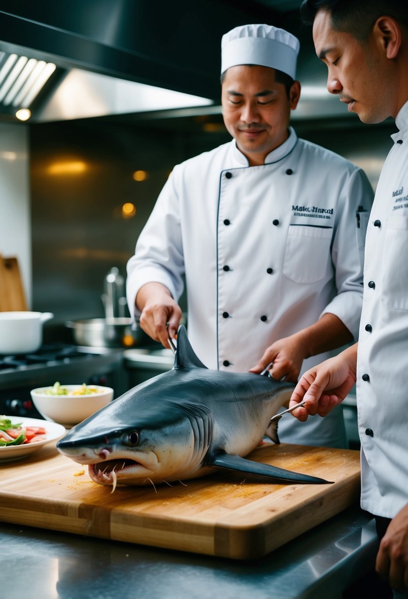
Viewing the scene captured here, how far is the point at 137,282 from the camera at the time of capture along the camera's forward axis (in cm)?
213

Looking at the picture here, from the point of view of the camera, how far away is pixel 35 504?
1.26 meters

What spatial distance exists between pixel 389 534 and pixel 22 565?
22.5 inches

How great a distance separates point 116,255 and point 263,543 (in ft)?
9.75

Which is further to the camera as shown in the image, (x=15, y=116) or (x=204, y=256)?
(x=15, y=116)

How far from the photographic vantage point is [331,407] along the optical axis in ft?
5.03

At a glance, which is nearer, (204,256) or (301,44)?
(204,256)

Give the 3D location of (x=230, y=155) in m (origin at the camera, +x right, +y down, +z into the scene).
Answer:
(0.09, -0.47, 2.29)

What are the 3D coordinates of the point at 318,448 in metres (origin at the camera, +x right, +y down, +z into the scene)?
(0.27, 0.36, 1.69)

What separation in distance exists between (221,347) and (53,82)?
1.69m

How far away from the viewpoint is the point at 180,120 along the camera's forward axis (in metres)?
3.59

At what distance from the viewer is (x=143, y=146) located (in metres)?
4.00

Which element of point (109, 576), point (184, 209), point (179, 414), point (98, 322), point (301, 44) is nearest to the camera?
point (109, 576)

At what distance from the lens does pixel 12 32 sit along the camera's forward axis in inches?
70.6

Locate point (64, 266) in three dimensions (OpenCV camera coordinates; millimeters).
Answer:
(-715, -168, 3623)

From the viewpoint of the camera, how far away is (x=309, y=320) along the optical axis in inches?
83.4

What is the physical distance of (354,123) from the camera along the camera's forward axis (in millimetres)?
3176

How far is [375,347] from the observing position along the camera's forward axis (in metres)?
1.35

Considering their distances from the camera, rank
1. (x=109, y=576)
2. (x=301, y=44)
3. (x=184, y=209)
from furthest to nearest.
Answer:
(x=301, y=44) → (x=184, y=209) → (x=109, y=576)

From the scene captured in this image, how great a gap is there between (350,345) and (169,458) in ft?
6.57

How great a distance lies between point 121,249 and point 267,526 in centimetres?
298

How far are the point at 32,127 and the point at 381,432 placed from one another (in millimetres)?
2621

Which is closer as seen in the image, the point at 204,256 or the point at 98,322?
the point at 204,256
